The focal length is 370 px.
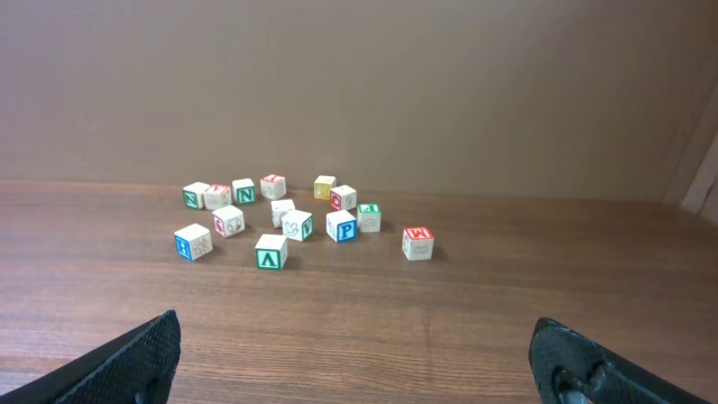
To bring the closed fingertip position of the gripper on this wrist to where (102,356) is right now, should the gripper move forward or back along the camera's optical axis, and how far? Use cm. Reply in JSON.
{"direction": "back", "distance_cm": 2.6}

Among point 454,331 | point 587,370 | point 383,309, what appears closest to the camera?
point 587,370

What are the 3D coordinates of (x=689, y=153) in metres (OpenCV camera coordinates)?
(0.546, -0.078, 0.590)

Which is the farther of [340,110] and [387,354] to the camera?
[340,110]

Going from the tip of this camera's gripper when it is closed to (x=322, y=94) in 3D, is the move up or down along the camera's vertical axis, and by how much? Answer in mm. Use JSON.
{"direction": "up", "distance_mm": 202}

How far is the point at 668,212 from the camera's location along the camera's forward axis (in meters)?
0.589

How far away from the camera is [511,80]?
55.1 cm

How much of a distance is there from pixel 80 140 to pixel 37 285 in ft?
1.063

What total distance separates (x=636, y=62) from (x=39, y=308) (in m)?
0.816

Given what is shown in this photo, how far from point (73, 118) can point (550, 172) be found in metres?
0.804

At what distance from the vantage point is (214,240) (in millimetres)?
478

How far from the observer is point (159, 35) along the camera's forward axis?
0.539 meters

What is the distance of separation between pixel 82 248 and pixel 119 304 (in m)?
0.146

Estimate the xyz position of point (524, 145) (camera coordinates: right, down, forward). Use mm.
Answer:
(277, -91, 594)

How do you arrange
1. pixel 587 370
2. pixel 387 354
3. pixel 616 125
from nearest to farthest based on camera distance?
1. pixel 587 370
2. pixel 387 354
3. pixel 616 125

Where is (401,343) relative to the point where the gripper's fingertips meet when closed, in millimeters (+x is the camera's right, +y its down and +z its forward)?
(42, 95, 235)

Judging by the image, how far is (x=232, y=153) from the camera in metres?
0.618

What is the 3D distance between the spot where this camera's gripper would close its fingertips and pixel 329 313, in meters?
0.280

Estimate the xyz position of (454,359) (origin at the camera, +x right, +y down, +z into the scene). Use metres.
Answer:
(0.086, 0.138, 0.314)

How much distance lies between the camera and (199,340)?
32.8cm

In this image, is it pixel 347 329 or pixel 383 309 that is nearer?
pixel 347 329

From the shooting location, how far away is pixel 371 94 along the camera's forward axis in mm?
568

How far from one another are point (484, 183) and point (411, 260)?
25.7 centimetres

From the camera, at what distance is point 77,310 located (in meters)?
0.358

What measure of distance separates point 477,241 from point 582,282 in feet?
0.423

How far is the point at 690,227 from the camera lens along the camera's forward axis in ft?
1.781
